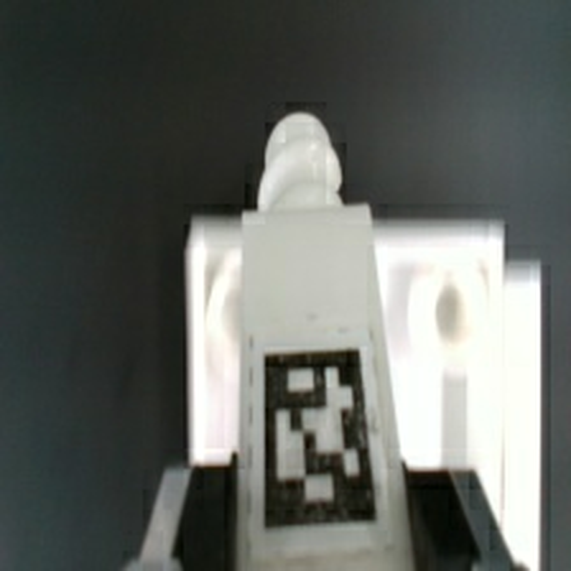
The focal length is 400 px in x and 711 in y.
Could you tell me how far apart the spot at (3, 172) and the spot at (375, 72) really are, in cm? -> 20.7 cm.
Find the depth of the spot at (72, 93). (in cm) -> 21.8 cm.
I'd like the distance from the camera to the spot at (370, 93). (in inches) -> 9.2 in.
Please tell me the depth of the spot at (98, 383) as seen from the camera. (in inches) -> 8.7 in.
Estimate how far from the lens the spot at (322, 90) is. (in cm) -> 23.2 cm.
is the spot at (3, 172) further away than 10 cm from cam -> Yes.
